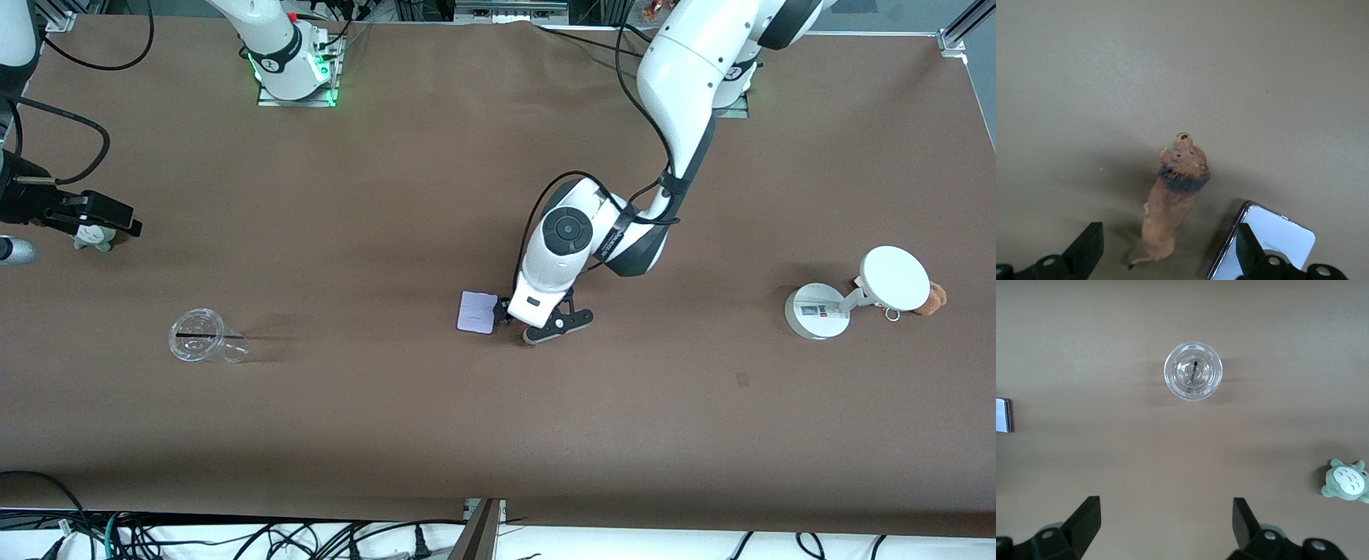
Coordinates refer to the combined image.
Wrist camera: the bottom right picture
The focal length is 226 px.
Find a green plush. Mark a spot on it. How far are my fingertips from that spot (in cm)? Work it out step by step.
Where the fingertips would meet: pixel (1169, 503), depth: about 16.4 cm
Green plush: pixel (1347, 481), depth: about 48.5 cm
Forward = object depth - fingertip depth = 48.5 - 16.4 = 32.1 cm
Right of the fingertips: about 36.6 cm
Down from the fingertips: about 7.2 cm
Distance = sqrt(forward^2 + right^2 + down^2) = sqrt(32.1^2 + 36.6^2 + 7.2^2) = 49.2 cm
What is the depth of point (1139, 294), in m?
0.496
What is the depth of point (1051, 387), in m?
0.550
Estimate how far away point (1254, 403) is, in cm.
52.5
